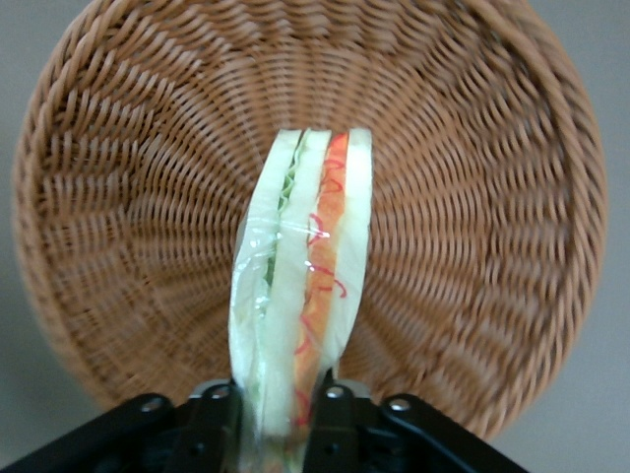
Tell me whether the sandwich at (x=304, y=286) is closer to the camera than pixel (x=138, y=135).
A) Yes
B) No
A
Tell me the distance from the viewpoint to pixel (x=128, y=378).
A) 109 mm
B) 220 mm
B
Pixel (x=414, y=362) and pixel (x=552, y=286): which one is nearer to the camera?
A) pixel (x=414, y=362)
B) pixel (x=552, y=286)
B
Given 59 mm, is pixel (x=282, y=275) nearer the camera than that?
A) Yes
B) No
B
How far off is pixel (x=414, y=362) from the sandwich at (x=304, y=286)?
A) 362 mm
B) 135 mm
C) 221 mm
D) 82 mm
B
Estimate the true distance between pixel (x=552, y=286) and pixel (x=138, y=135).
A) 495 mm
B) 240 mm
B
